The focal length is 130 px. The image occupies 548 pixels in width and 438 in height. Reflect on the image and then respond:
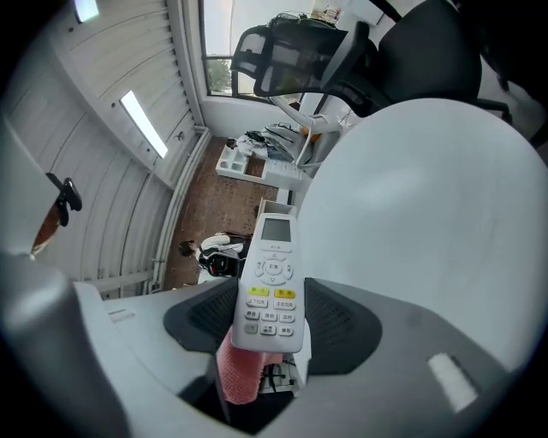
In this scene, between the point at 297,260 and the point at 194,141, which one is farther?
the point at 194,141

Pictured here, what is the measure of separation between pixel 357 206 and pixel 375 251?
7.1 centimetres

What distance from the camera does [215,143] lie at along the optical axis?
319.9 cm

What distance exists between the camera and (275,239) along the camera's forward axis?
0.368 ft

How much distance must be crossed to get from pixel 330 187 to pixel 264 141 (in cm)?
245.0

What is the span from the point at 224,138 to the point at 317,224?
4034mm

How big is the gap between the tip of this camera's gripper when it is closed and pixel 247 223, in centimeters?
278.2

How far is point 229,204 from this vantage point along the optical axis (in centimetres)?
287.6

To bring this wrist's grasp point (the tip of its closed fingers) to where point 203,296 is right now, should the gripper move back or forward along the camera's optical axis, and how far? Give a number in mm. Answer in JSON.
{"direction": "back", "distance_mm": 46}

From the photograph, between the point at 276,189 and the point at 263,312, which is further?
the point at 276,189

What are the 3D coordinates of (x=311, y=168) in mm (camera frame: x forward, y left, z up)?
(966, -308, 381)

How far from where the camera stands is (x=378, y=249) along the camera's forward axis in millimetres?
119

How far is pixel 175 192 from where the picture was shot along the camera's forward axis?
94.62 inches

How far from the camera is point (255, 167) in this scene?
3.105 m

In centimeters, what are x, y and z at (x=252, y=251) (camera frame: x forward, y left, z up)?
(10.7, 1.7, -3.0)

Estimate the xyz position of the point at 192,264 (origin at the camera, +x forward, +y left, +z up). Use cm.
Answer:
(243.8, 172.7, -105.2)

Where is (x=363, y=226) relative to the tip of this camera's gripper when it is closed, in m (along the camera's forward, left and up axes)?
(0.044, -0.128, 0.040)

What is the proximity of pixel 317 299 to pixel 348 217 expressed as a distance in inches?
5.87

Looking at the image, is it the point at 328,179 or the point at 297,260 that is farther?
the point at 328,179

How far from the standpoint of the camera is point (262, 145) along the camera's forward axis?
231.1 centimetres

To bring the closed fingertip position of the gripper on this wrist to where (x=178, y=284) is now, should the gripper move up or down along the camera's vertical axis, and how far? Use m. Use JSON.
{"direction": "down", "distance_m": 1.451}

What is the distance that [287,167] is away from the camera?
8.702ft

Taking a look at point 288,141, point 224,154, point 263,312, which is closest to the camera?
point 263,312

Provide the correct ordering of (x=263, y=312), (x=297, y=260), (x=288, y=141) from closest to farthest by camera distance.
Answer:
(x=263, y=312)
(x=297, y=260)
(x=288, y=141)

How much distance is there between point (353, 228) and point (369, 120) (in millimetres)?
174

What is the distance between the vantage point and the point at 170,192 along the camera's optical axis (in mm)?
2553

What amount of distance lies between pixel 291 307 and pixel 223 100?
3695 mm
